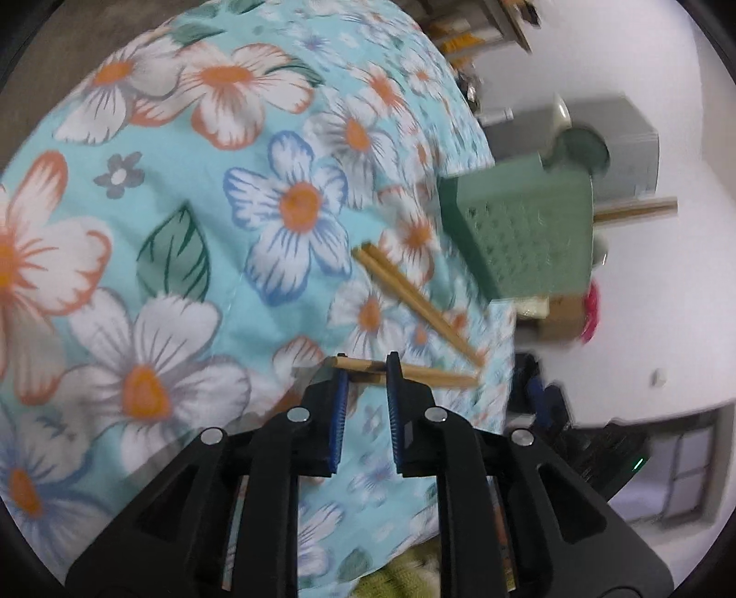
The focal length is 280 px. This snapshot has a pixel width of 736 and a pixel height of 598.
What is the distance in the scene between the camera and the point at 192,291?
7.3 centimetres

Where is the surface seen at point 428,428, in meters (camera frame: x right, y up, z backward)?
(0.017, -0.040, -0.075)

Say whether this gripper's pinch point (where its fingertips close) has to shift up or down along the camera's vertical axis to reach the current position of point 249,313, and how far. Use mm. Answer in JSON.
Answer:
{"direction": "up", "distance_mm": 28}

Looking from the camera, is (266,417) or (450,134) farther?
(450,134)

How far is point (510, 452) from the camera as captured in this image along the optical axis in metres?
0.061

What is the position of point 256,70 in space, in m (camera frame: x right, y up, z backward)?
(-0.046, 0.091, -0.082)

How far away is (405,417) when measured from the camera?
81 mm

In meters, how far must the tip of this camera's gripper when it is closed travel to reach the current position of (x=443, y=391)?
0.104

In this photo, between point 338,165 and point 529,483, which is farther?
point 338,165

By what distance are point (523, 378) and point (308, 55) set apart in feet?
5.172

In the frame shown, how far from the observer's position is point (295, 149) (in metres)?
0.103

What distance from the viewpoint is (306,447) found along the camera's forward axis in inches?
2.72

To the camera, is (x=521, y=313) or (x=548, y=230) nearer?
(x=548, y=230)

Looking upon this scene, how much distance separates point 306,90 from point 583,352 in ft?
6.561

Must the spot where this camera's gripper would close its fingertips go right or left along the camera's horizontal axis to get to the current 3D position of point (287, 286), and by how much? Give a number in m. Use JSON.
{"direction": "left", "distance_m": 0.030}

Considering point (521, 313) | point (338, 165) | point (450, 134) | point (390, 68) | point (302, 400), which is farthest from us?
point (521, 313)

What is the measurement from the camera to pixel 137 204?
0.059 metres

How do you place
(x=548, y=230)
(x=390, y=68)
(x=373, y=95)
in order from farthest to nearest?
(x=548, y=230)
(x=390, y=68)
(x=373, y=95)

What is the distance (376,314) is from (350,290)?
0.95 inches

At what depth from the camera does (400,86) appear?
18.9 centimetres

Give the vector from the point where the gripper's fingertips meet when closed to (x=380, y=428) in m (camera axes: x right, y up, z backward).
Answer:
(0.006, -0.041, -0.013)

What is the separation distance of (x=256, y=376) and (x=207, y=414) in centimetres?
2.3

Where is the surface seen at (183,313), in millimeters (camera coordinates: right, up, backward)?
(-55, -6, -71)

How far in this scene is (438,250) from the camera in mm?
190

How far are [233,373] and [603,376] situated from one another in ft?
6.513

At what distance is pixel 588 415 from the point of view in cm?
122.4
